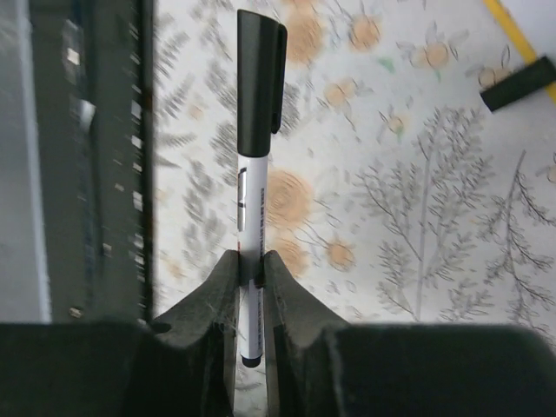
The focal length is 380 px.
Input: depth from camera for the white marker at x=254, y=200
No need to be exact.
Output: Around 13 centimeters.
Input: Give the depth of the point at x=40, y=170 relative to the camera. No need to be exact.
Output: Around 34 centimeters.
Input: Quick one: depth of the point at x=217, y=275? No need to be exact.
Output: Around 11 centimeters.
